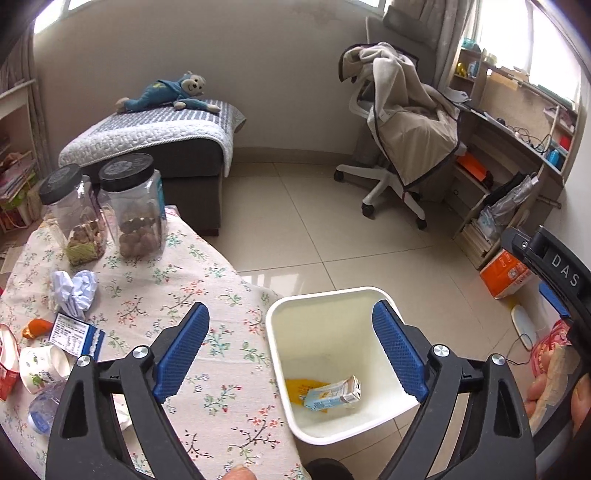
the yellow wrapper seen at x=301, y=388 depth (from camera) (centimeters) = 44
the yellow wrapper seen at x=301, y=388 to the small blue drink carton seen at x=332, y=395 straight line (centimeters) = 9
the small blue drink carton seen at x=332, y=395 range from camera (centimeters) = 38
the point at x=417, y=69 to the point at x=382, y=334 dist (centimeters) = 125
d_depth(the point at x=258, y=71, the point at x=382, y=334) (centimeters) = 75
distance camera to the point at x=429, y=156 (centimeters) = 69
